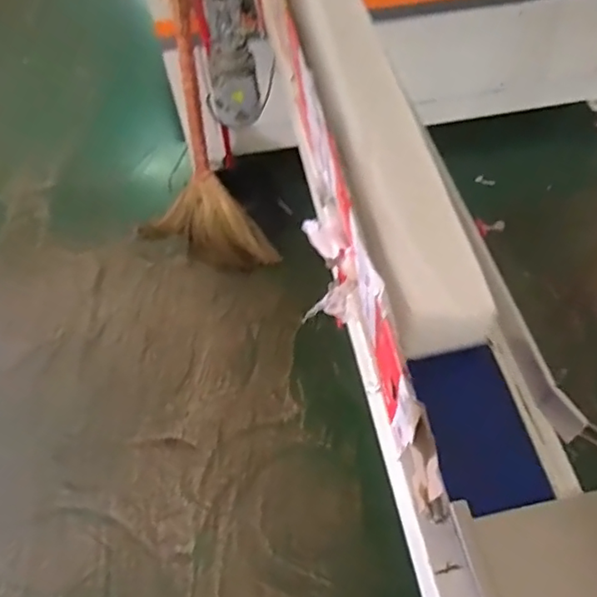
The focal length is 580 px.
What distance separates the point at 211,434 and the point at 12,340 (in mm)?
640

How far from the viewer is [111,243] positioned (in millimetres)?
1796

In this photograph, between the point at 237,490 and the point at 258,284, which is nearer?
the point at 237,490

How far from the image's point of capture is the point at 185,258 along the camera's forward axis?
1.75 metres

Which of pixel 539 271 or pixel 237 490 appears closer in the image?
pixel 237 490

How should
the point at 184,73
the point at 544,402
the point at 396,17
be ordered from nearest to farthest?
the point at 544,402 < the point at 184,73 < the point at 396,17

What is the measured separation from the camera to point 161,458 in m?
1.46

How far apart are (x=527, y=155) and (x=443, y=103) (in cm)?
36.8

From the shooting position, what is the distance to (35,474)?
146.9 cm

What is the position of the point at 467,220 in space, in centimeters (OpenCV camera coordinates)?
(18.9, -8.8, 63.8)

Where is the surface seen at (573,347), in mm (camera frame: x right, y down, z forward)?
(774, 138, 1603)

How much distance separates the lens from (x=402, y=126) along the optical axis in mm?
680

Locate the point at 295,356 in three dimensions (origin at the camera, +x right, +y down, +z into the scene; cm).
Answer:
(-0.7, 15.5, 156.2)

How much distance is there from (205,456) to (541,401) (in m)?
1.03

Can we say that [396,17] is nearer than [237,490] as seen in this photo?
No

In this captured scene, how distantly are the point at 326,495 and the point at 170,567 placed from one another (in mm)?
375

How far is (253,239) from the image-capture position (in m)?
1.74

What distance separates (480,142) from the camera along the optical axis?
1.97m

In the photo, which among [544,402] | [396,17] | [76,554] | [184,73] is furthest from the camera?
[396,17]

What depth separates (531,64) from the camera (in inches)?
71.23

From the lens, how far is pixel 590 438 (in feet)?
4.31

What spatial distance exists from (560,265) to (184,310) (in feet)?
3.70

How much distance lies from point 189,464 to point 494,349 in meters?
0.99
